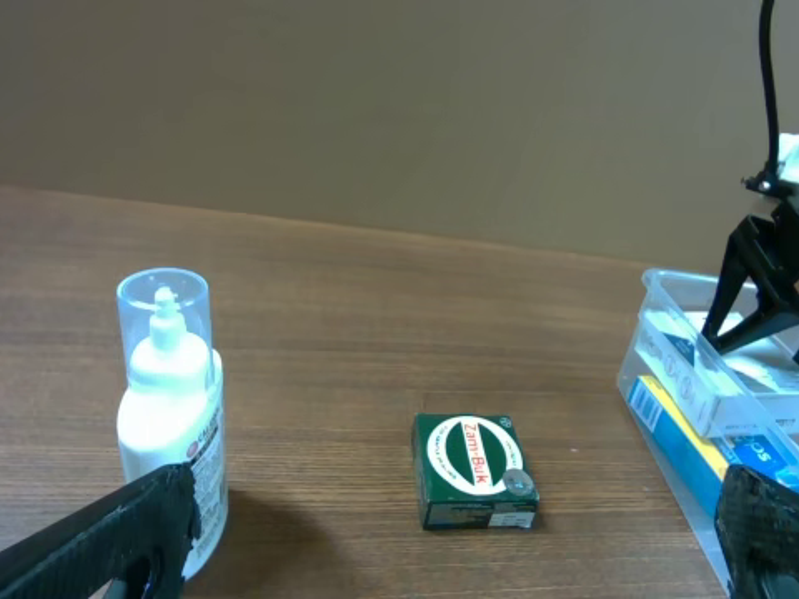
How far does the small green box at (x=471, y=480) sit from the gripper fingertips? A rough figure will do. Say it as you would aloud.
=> two hundred six millimetres
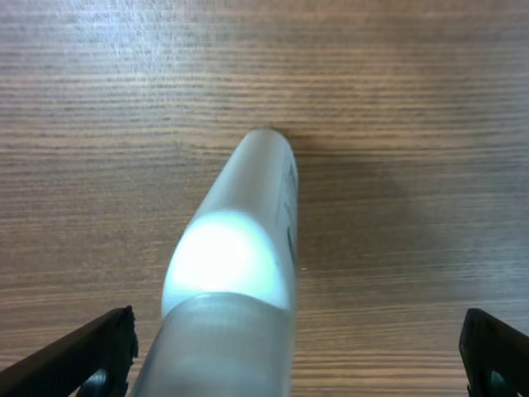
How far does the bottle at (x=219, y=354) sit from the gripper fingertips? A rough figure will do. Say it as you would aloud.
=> thirty-four millimetres
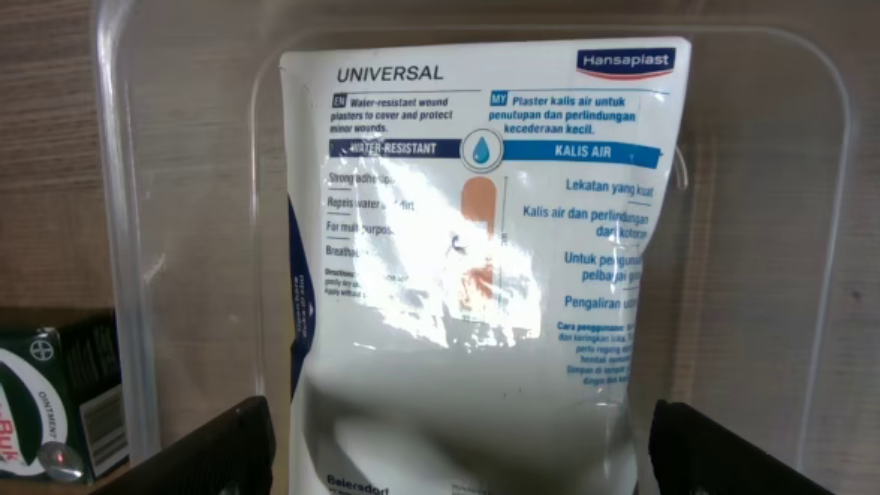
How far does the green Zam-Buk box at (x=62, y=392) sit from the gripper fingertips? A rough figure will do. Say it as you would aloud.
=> one hundred seventy-three millimetres
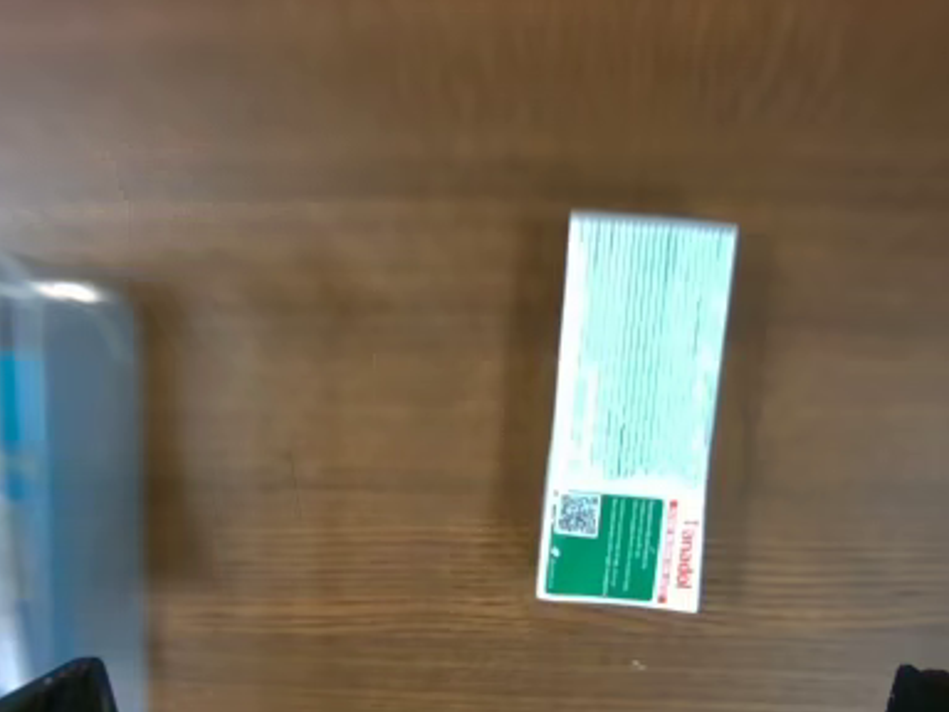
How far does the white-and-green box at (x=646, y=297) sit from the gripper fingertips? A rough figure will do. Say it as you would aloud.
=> one hundred sixty-nine millimetres
